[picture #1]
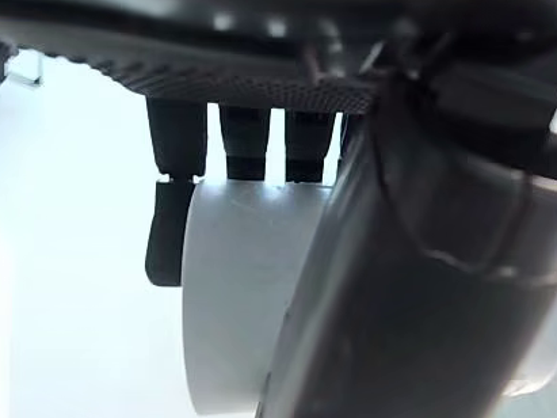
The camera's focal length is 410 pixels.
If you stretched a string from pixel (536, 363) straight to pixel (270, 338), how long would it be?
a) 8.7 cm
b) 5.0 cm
a)
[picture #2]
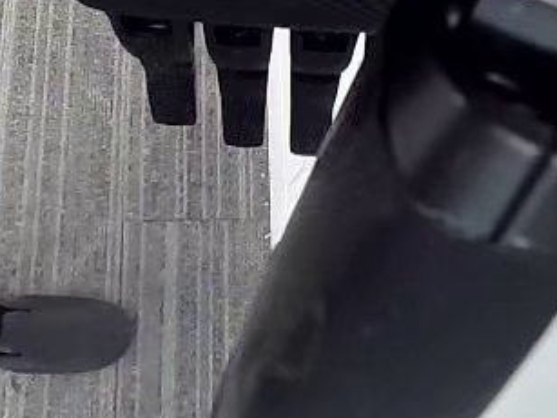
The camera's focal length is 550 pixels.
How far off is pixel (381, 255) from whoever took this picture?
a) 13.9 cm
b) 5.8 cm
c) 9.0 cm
b)
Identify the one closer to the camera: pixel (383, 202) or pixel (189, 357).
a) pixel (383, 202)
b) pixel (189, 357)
a)
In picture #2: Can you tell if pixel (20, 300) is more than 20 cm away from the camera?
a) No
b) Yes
b)
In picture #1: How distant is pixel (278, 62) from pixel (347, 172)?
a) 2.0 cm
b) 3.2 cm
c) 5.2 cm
a)
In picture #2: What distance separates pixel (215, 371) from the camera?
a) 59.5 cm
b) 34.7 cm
a)
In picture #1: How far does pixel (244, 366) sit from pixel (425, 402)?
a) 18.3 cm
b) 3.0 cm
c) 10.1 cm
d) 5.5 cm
d)
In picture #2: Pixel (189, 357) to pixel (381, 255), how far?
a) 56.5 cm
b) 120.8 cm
a)
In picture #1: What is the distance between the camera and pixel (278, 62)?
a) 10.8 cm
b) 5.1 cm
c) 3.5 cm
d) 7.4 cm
b)
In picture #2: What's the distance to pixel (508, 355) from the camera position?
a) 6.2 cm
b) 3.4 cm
a)
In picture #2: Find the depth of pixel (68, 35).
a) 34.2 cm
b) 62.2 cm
b)
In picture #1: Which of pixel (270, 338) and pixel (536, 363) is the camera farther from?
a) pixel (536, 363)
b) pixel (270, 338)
a)
